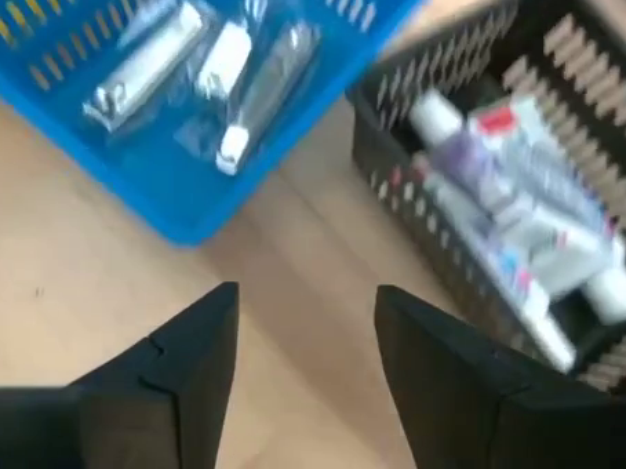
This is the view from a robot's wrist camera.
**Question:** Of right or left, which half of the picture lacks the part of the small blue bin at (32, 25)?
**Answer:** right

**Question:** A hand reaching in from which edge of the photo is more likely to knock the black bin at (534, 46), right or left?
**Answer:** right

